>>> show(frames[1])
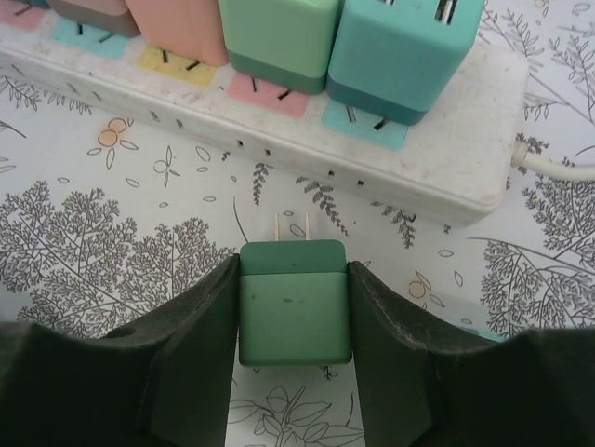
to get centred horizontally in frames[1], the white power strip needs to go left.
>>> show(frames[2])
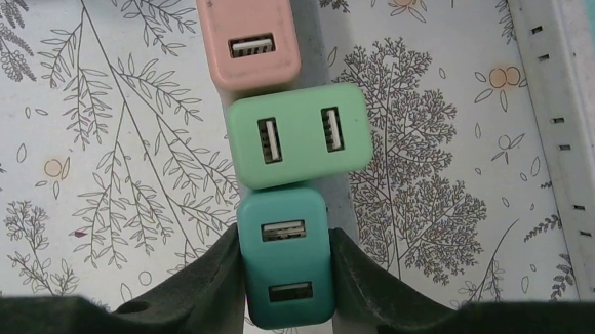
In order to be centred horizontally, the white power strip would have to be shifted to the left.
